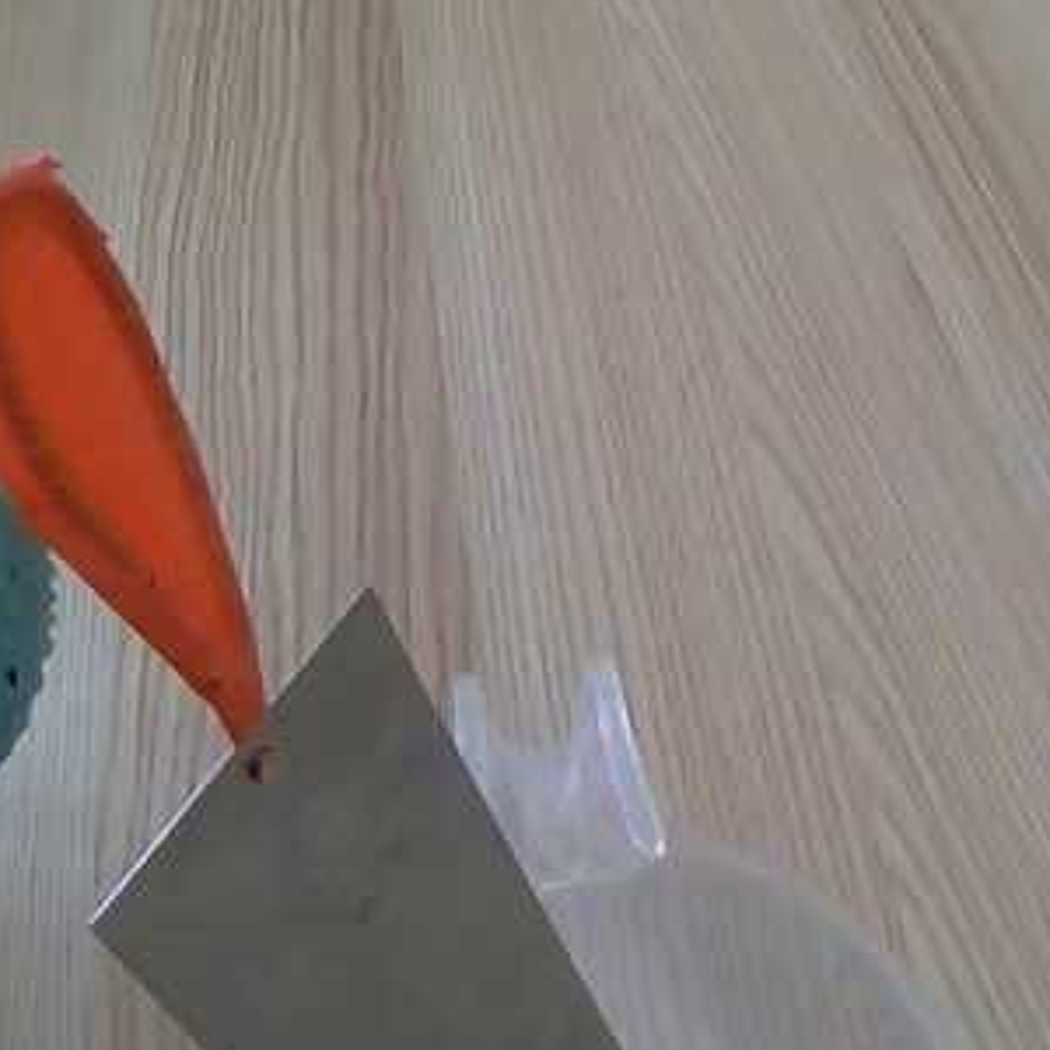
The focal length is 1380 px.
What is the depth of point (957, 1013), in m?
0.266
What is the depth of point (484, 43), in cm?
47.0
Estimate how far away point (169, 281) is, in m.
0.386
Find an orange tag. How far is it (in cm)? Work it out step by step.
Position in the image: (64, 414)
Endpoints: (16, 506), (184, 418)
Size in the image = √((184 - 16)² + (506 - 418)²) = 190 px
Physical size ≈ 1.3 cm
Distance = focal length · physical size / size in the image = 1380 · 1.3 / 190 = 9.4 cm
